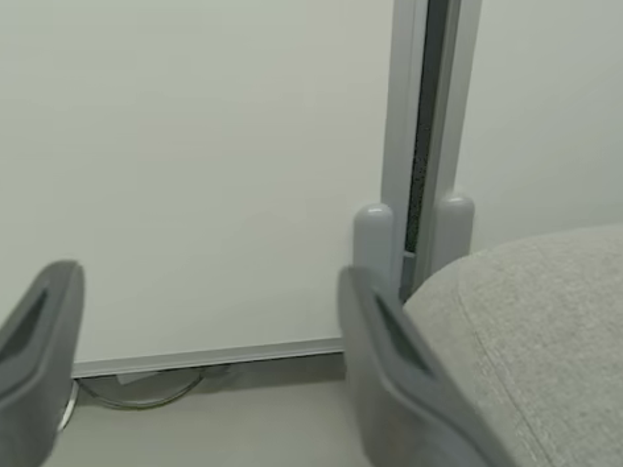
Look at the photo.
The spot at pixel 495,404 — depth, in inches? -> 11.5
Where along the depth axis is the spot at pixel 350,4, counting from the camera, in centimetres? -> 55.4
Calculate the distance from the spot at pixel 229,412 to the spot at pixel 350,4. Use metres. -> 0.454
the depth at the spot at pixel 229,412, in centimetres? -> 73.3
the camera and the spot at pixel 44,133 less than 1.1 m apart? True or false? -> true
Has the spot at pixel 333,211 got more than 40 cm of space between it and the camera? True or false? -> true
